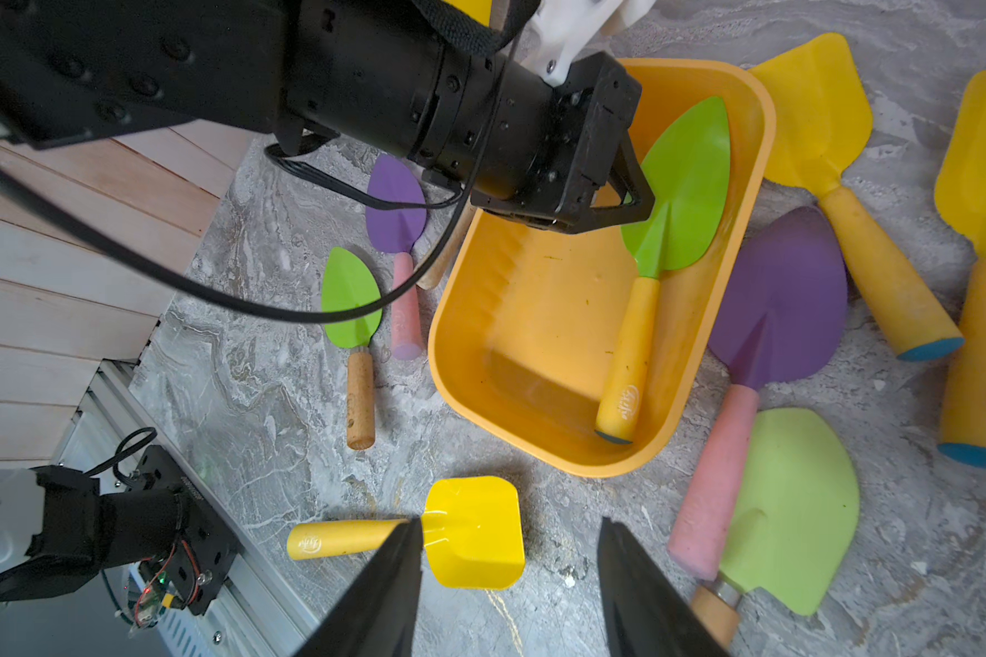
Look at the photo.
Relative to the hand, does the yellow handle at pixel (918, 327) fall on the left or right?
Right
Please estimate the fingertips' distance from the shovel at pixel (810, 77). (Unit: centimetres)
32.7 centimetres
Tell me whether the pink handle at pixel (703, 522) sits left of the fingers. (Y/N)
N
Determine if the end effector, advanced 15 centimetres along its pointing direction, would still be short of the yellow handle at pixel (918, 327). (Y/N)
N
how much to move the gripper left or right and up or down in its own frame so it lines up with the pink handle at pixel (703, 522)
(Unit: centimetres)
Right 10.3 centimetres, down 9.2 centimetres
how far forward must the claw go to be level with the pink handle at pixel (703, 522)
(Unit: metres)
0.077 metres
